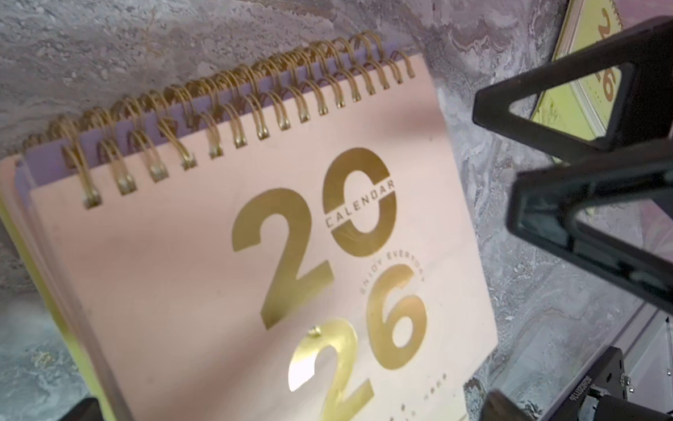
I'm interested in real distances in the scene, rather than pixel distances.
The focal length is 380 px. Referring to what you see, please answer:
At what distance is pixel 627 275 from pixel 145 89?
0.574 ft

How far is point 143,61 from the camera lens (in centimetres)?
15.4

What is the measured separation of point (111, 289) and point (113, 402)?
0.089ft

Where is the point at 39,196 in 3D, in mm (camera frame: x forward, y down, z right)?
(80, -3, -68)

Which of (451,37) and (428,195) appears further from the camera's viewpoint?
(451,37)

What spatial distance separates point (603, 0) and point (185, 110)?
50.7 cm

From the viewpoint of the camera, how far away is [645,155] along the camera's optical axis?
0.095m

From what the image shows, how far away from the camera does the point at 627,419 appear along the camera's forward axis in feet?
1.296

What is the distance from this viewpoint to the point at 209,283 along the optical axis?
10.4 centimetres

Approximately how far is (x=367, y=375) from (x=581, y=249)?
0.255 feet

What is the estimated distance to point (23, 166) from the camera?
0.089 m

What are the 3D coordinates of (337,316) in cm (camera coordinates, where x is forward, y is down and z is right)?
(13.3, 3.3, 0.0)

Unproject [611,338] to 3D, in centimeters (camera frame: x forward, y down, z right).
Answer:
(49.1, 13.8, 31.6)

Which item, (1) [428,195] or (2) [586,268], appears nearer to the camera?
(2) [586,268]

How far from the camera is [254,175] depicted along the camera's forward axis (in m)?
0.114

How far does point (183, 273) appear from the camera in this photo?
100 mm

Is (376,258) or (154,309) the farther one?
(376,258)

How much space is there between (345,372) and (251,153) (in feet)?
0.253

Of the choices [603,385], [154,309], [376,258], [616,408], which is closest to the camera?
[154,309]

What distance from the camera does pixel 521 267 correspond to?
359 mm

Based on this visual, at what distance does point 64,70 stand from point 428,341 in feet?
0.579

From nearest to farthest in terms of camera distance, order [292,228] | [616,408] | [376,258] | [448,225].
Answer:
1. [292,228]
2. [376,258]
3. [448,225]
4. [616,408]

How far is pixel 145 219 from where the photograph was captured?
9.4 centimetres
